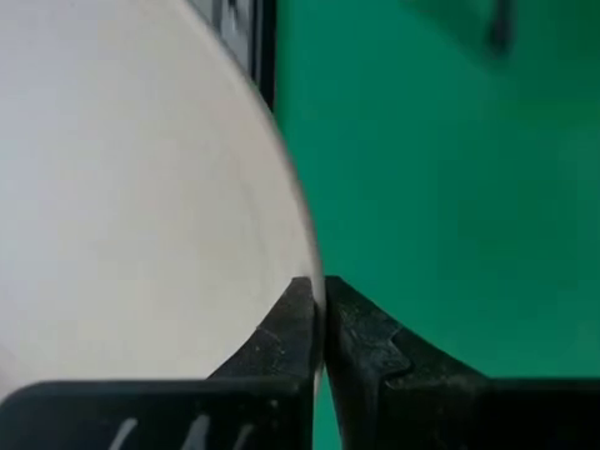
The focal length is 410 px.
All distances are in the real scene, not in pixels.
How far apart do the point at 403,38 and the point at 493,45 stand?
2.66 inches

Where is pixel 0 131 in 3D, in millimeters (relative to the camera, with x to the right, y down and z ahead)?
(-105, -33, 136)

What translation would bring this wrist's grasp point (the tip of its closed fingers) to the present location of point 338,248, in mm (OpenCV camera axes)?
(27, -1, 237)

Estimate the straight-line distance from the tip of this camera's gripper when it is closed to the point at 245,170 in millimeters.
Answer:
41

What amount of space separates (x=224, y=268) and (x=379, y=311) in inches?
2.49

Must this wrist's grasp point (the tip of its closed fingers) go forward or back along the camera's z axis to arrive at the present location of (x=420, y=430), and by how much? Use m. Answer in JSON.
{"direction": "back", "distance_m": 0.062}

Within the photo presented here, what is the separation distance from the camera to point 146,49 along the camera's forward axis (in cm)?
10.7

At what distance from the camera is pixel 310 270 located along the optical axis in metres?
0.102

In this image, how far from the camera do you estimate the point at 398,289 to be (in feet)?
1.023

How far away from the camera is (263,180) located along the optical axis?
10.9cm

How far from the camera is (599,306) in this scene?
0.234 meters

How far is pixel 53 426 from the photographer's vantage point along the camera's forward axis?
35 mm

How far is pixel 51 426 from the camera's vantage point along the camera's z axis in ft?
0.113

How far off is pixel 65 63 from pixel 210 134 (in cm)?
5.2

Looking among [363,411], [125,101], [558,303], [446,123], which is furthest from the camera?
[446,123]

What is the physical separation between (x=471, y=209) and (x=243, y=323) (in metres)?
0.204

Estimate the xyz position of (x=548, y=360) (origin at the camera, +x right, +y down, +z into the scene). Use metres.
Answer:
(0.150, 0.082, 0.250)

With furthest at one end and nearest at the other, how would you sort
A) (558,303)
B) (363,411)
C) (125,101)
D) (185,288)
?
(558,303) → (185,288) → (125,101) → (363,411)

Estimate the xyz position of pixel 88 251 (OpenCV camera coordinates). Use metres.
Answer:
(-0.080, 0.010, 0.149)

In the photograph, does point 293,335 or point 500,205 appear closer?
point 293,335

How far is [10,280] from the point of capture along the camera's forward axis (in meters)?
0.159

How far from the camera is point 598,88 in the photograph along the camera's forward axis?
9.34 inches

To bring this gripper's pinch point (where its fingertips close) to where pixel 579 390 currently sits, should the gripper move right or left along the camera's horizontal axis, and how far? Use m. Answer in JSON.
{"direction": "right", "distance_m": 0.019}

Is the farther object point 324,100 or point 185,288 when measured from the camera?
point 324,100

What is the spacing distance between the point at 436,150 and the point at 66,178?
0.241 m

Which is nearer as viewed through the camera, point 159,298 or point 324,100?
point 159,298

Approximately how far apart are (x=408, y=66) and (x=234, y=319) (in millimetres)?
254
